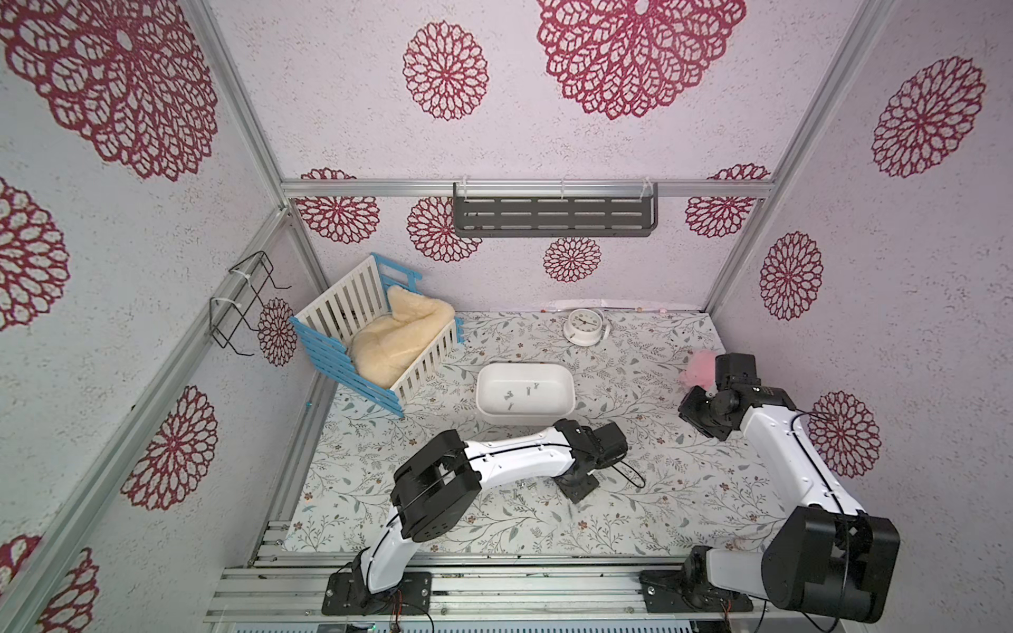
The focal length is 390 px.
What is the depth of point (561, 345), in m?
1.161
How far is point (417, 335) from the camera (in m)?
1.056
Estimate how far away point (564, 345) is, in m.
1.163
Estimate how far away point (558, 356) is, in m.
1.131
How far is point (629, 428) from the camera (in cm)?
98.6
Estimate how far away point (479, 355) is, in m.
1.134
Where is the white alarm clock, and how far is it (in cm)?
(584, 326), 115.3 cm
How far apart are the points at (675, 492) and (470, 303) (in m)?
0.776
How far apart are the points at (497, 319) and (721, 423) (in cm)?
71.3
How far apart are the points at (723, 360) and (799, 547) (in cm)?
34.5
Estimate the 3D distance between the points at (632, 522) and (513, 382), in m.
0.440
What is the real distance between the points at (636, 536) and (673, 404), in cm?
36.3
